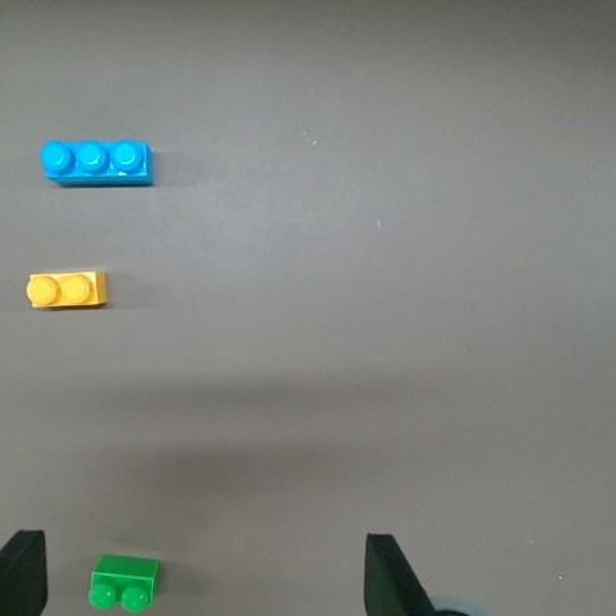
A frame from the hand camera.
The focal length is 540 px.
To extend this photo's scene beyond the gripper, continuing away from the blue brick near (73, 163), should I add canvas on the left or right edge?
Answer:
Right
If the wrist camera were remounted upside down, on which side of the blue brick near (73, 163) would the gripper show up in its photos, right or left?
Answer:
Left
